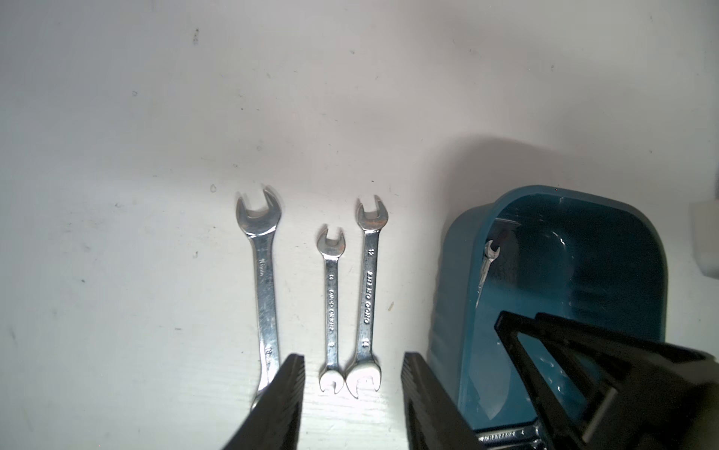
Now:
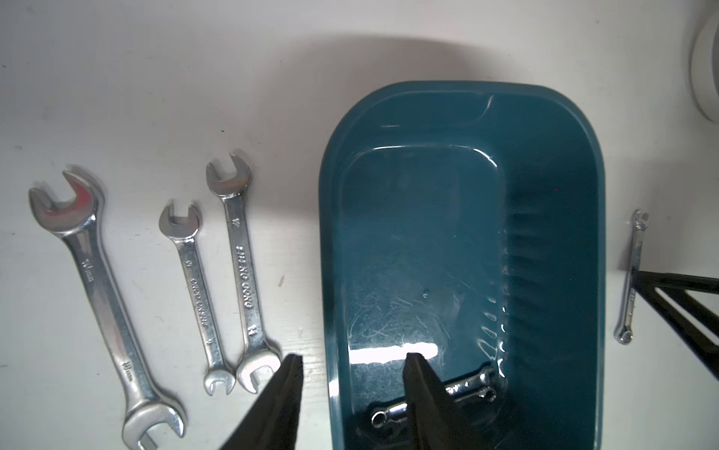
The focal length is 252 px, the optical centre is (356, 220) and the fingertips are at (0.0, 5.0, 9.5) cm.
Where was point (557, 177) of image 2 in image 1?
[625, 271]
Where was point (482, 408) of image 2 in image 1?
out of view
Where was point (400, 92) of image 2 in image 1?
[534, 192]
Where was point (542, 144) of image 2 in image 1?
[616, 243]
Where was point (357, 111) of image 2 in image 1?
[506, 198]
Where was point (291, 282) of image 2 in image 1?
[397, 309]
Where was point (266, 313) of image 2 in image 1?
[375, 331]
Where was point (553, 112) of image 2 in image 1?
[636, 226]
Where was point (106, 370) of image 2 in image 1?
[248, 350]
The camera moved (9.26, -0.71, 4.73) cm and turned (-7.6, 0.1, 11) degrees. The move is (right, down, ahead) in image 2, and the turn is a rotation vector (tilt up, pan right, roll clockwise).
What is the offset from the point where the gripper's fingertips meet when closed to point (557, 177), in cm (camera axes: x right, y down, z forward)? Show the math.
Same point in image 1: (625, 271)
Lens distortion: small
Corrected for the turn = (625, 271) rotated by (7.6, -0.1, -11) degrees = (624, 186)
Disparity in x = 624 − 557 = 67 px
Pixels from centre = 624 − 356 = 268 px
Depth = (focal length × move right − pixels from centre × move ahead) / disparity = (252 × 9.26 − 268 × 4.73) / 67 = (2333.52 − 1267.64) / 67 = 1065.88 / 67 = 15.9 cm
Right of the camera ≈ 12.7 cm
Down from the camera ≈ -2.5 cm
Offset = (right, down, depth) − fingertips = (12.7, -2.5, 15.9) − (0.0, 5.0, 9.5) = (12.7, -7.5, 6.4) cm
Would closing now pinch that exact spot? no
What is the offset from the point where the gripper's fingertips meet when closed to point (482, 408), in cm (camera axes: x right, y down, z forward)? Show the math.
Same point in image 1: out of view, so can't triangulate
Estimated depth ≈ 20.7 cm
Right of the camera ≈ 10.4 cm
Down from the camera ≈ 14.5 cm
Offset = (right, down, depth) − fingertips = (10.4, 14.5, 20.7) − (0.0, 5.0, 9.5) = (10.4, 9.5, 11.2) cm
Would closing now pinch that exact spot? no
